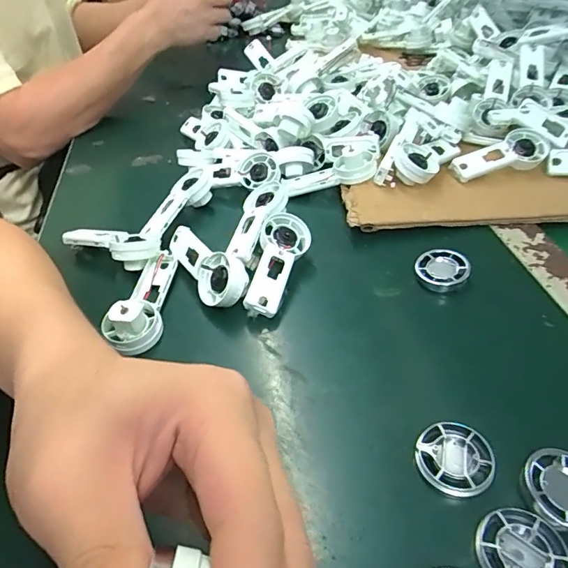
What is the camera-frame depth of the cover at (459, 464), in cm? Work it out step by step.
Edges: (414, 460), (495, 460)
Real span across the line of sight ~ 4.3 cm
Span in the image = 495 - 414 = 81 px
Focal length ~ 460 px
Distance = focal length * real span / span in the image = 460 * 4.3 / 81 = 24.4 cm
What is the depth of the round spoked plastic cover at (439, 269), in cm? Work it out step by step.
Edges: (414, 269), (471, 269)
Real span across the line of sight ~ 4.4 cm
Span in the image = 471 - 414 = 57 px
Distance = focal length * real span / span in the image = 460 * 4.4 / 57 = 35.5 cm
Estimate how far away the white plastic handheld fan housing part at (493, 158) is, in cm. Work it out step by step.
Edges: (458, 180), (545, 138)
Real span across the line of sight ~ 9.1 cm
Span in the image = sqrt((545 - 458)**2 + (180 - 138)**2) = 97 px
Distance = focal length * real span / span in the image = 460 * 9.1 / 97 = 43.2 cm
